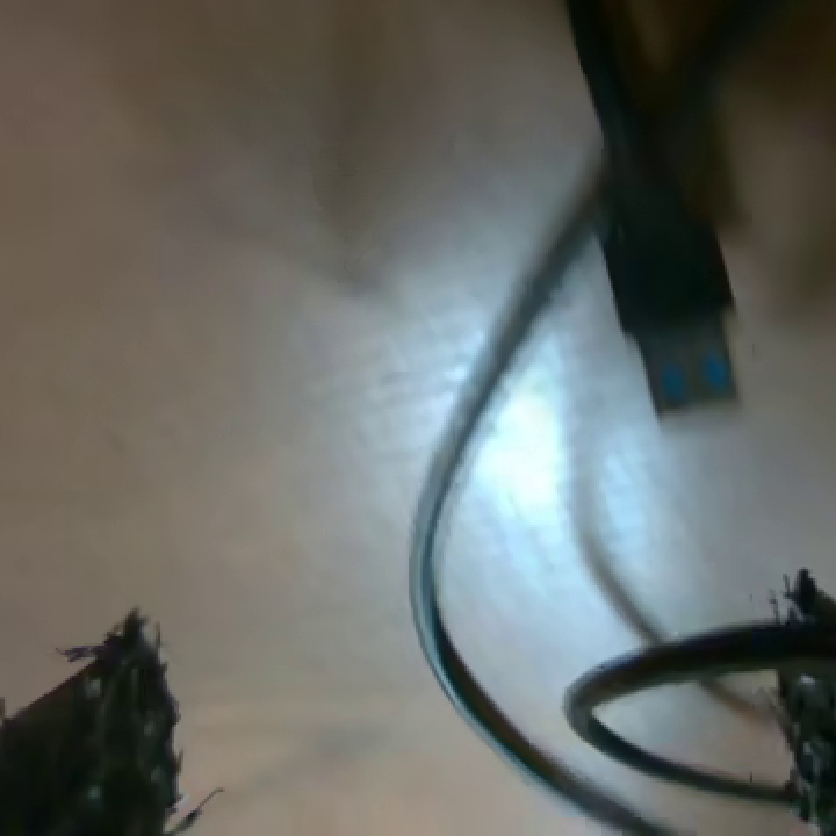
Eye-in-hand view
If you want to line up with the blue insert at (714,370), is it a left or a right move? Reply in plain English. Hmm, right.
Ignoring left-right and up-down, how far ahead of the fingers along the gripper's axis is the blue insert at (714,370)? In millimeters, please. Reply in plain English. About 46 millimeters along the axis.
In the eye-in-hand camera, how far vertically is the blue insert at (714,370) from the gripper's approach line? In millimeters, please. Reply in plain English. Target offset 25 millimeters up.
